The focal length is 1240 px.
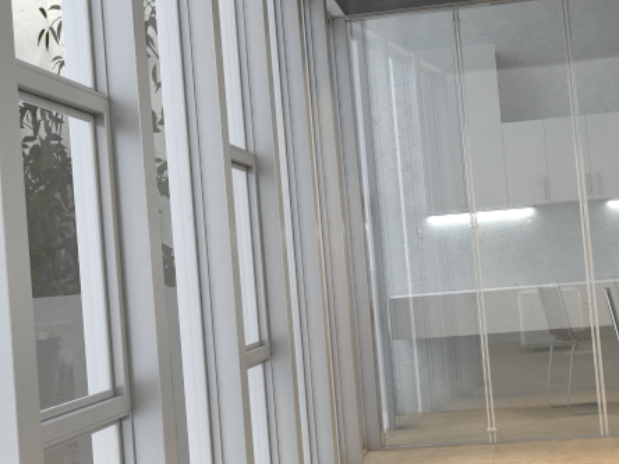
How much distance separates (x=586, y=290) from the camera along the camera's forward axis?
7489 millimetres

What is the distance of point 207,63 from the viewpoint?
4093 millimetres

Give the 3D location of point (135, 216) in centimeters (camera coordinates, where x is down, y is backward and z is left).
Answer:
(-4, -317, 45)

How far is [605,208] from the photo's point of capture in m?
7.47

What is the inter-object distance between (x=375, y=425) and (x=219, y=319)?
3749 millimetres

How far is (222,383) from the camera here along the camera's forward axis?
4061 millimetres

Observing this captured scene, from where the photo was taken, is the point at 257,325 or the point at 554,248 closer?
the point at 257,325

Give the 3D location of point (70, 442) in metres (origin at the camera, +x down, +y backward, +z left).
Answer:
(0.48, -2.81, 0.54)

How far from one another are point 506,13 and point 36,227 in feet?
17.5

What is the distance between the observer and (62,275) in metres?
2.85

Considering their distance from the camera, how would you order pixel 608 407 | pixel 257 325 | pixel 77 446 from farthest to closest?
pixel 608 407, pixel 257 325, pixel 77 446

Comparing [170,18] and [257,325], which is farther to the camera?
[257,325]

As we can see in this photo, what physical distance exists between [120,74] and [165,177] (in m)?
0.64

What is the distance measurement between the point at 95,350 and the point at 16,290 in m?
0.76

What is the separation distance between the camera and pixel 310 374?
19.2ft

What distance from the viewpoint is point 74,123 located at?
9.92 ft

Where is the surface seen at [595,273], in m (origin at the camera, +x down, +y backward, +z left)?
(0.25, -7.48, -1.72)

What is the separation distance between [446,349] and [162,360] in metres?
4.57

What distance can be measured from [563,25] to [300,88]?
7.74 feet

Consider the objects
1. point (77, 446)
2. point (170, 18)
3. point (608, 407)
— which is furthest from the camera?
point (608, 407)

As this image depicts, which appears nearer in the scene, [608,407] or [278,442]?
[278,442]

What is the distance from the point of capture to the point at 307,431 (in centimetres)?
583

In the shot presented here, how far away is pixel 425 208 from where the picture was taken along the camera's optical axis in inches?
300
